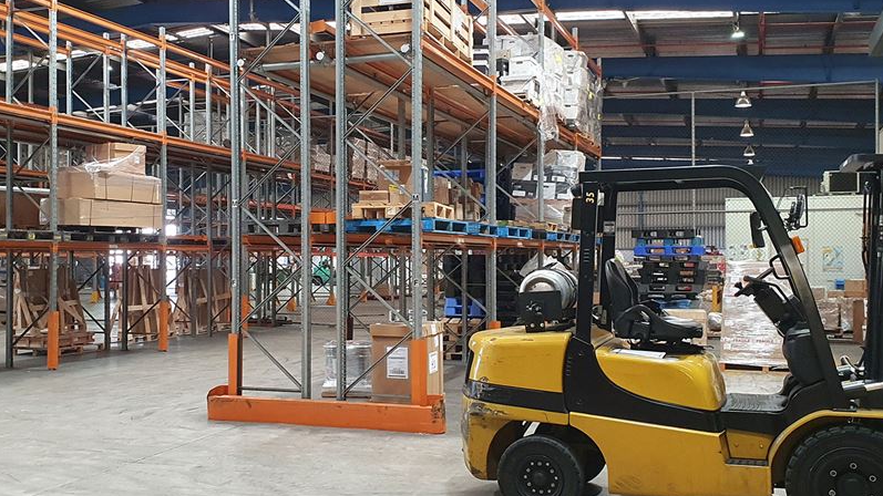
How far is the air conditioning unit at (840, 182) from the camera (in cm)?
521.5
